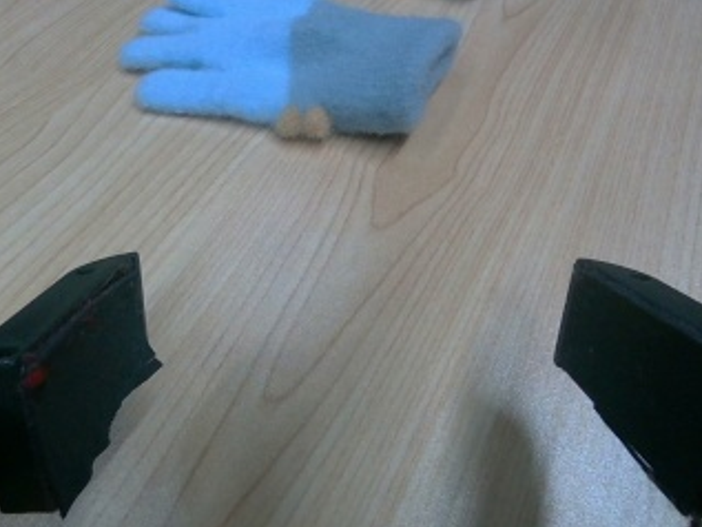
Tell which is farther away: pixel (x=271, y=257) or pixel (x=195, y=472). pixel (x=271, y=257)
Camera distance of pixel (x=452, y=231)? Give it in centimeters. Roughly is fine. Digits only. 14
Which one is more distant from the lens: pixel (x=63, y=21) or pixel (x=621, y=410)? pixel (x=63, y=21)
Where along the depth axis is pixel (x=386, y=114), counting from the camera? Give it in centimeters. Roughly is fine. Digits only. 15
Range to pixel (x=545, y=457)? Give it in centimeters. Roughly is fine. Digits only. 11
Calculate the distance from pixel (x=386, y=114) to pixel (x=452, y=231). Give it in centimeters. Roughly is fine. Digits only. 4
